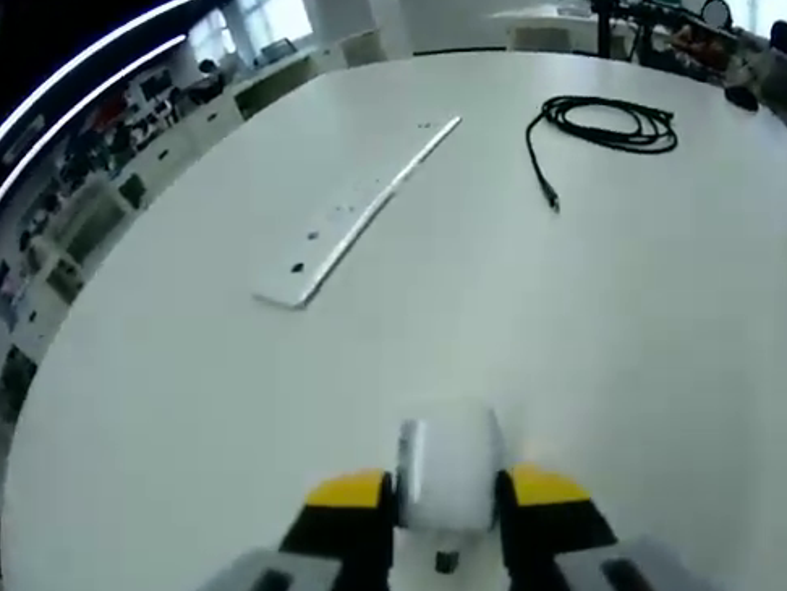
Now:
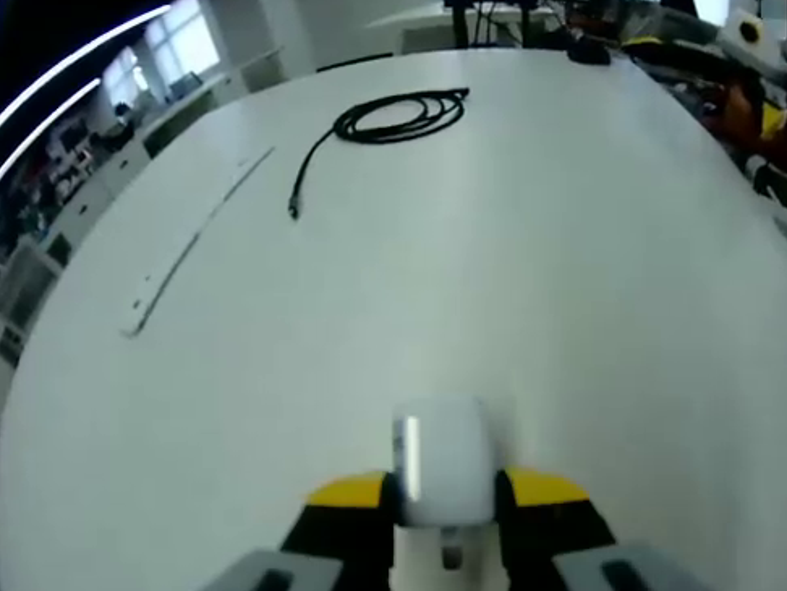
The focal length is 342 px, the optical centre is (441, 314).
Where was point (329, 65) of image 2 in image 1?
[427, 51]
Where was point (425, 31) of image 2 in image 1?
[536, 31]
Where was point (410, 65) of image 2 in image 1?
[575, 66]
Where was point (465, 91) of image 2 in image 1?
[668, 114]
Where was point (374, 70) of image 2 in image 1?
[536, 62]
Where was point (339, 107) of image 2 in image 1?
[523, 93]
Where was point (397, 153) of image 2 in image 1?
[636, 165]
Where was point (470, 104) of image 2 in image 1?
[674, 129]
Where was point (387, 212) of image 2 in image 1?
[665, 234]
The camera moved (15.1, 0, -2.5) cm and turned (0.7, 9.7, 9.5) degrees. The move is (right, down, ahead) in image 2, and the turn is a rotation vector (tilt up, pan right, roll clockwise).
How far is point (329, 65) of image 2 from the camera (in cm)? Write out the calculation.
In image 1: (427, 51)
Lens distortion: too large to triangulate
Depth by eye ≈ 404.4 cm
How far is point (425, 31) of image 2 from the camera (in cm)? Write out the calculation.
In image 1: (536, 31)
Lens distortion: too large to triangulate
Depth by eye ≈ 157.7 cm
